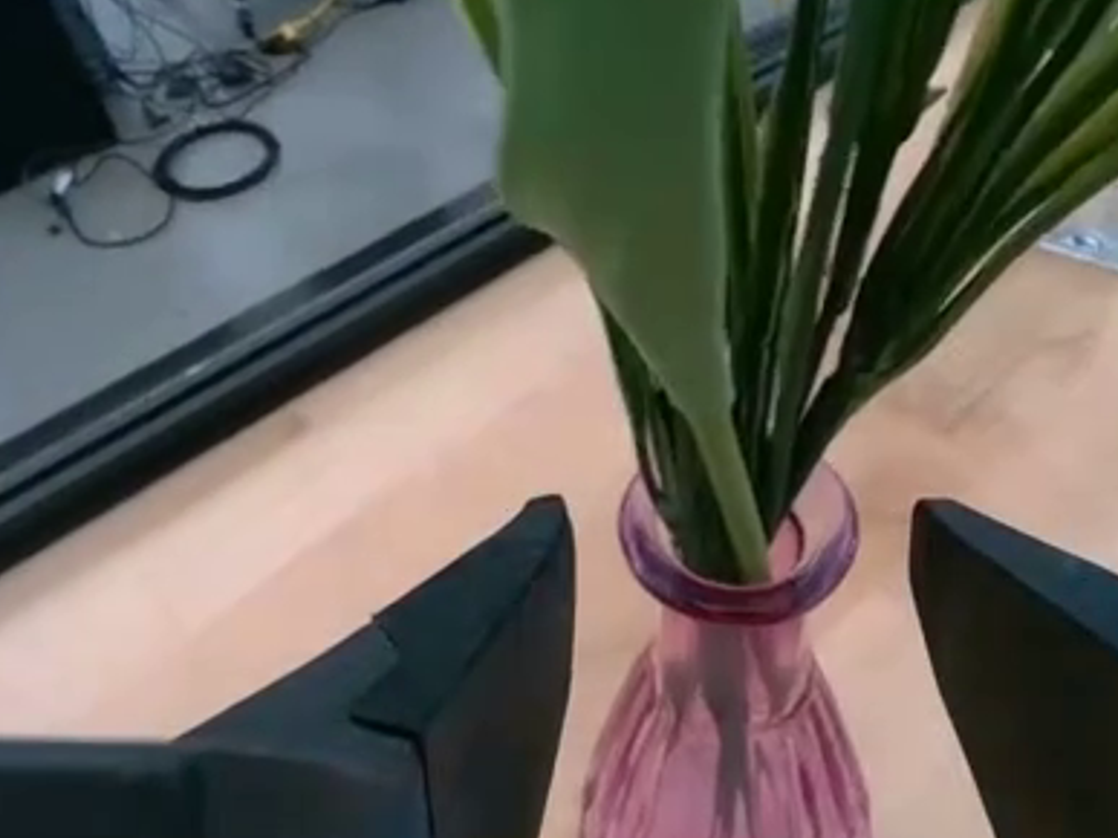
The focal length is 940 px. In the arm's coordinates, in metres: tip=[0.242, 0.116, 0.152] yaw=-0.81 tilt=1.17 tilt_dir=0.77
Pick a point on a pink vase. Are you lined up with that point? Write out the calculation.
Pink vase: at (717, 729)
Where the gripper would land if lowered straight down: (741, 556)
Gap right in the picture ≈ 0.000 m
Gap up in the picture ≈ 0.014 m, after correcting for the viewing angle (in raw pixels, the point is below the landing spot)
Picture right, in the arm's axes = (cos(yaw), sin(yaw)) = (cos(-0.81), sin(-0.81)) = (0.689, -0.724)
Picture up, in the arm's axes = (-sin(yaw), cos(yaw)) = (0.724, 0.689)
Move = gap right × picture right + gap up × picture up = 0.000 × (0.689, -0.724) + 0.014 × (0.724, 0.689) = (0.010, 0.010) m
New position = tip + move = (0.242, 0.116) + (0.010, 0.010) = (0.252, 0.126) m
Length of the move = √(0.010² + 0.010²) = 0.014 m
Lined up (within 0.02 m)? 0.014 < 0.02, so yes
